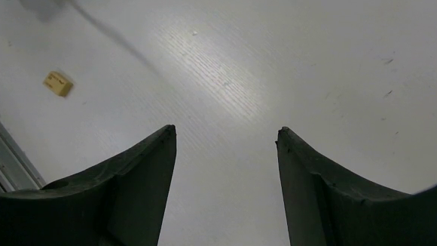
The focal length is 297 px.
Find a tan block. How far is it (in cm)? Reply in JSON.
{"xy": [58, 84], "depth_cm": 39.4}
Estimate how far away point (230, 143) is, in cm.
34.8
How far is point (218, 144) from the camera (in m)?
0.350
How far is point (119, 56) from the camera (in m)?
0.395
